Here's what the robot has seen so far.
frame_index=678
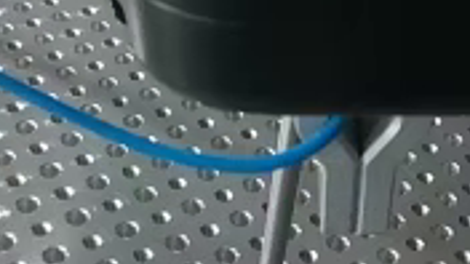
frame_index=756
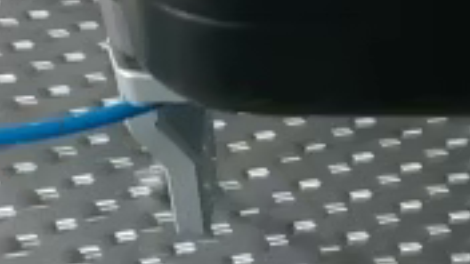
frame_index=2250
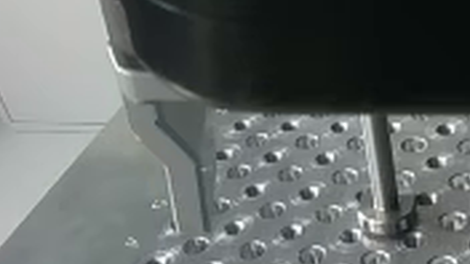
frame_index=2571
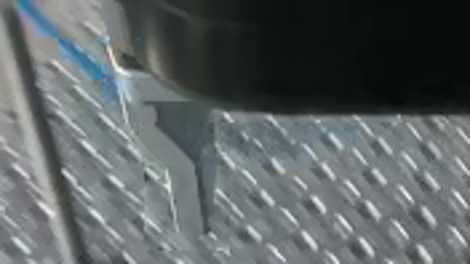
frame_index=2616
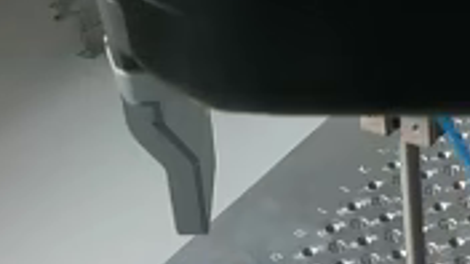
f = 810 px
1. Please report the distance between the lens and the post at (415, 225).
31.9 centimetres.
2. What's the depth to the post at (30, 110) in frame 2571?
23.6 centimetres.
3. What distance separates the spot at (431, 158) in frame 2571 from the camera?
31.6 centimetres.
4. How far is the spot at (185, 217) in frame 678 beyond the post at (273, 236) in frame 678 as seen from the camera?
6.2 centimetres.
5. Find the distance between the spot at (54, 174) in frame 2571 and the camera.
25.0 centimetres.
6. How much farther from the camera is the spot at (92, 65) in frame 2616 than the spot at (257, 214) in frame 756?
189.6 centimetres.
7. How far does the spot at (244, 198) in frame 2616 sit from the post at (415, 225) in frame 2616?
14.6 centimetres.
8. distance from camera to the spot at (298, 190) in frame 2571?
30.7 centimetres.
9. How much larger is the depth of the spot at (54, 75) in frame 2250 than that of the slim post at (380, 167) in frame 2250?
147.0 centimetres.
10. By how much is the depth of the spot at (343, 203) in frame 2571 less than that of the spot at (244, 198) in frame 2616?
15.1 centimetres.
